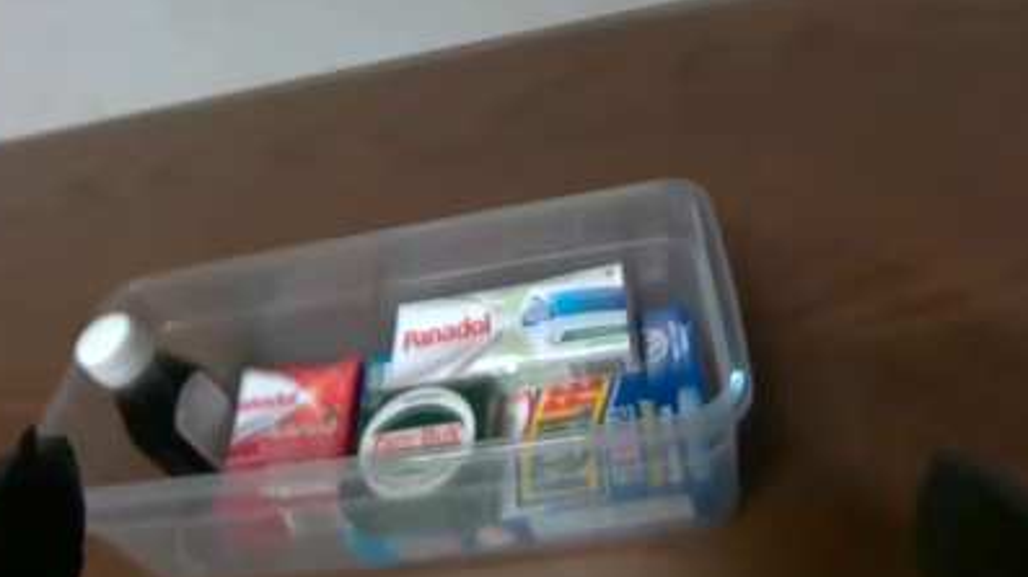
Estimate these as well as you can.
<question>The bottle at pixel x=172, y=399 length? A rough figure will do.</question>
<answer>4 inches</answer>
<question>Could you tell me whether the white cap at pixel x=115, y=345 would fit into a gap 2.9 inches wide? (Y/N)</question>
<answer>Y</answer>
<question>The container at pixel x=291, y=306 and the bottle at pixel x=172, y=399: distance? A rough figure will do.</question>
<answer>3 inches</answer>
